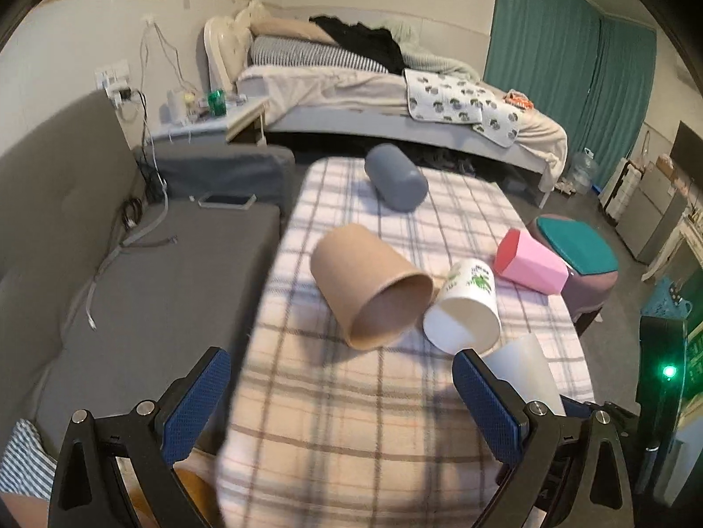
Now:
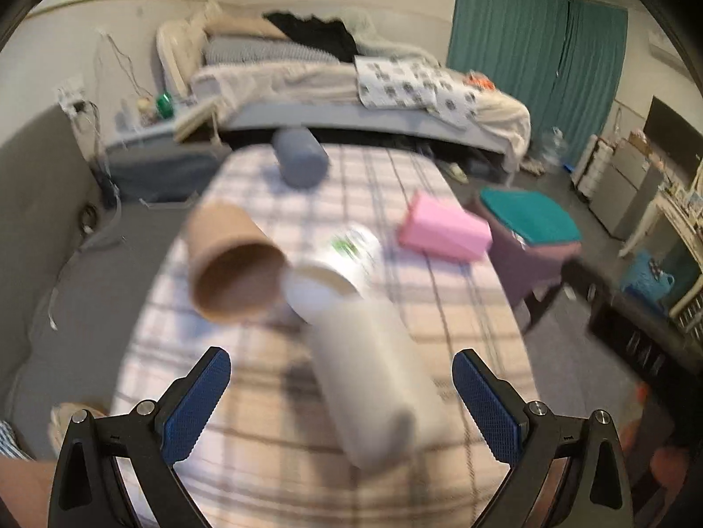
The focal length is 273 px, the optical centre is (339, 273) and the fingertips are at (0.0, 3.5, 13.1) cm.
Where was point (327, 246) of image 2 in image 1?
[469, 282]
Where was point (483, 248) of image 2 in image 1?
[562, 283]
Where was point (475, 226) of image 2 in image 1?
[557, 263]
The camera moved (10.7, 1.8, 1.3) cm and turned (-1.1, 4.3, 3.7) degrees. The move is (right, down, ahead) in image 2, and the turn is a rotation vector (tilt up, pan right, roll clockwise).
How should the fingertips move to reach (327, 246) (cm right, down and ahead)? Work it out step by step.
Same point in image 1: (469, 282)
Lens distortion: too large to triangulate
Depth ≈ 22.0 cm
Right of the camera = (x − centre x) × depth / focal length = (327 − 339) × 22.0 / 273 = -1.0 cm
Down from the camera = (y − centre y) × depth / focal length = (246 − 273) × 22.0 / 273 = -2.2 cm
Offset = (right, down, depth) − fingertips = (-1.0, -2.2, 22.0) − (0.0, 3.5, 13.1) = (-1.0, -5.7, 8.9) cm
Between the fingers? no
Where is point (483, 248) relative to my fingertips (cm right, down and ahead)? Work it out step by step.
Same point in image 1: (562, 283)
Lens distortion: too large to triangulate
Depth ≈ 27.4 cm
Right of the camera ≈ 16.2 cm
Down from the camera ≈ -2.8 cm
Offset = (right, down, depth) − fingertips = (16.2, -2.8, 27.4) − (0.0, 3.5, 13.1) = (16.2, -6.3, 14.3) cm
Between the fingers? no
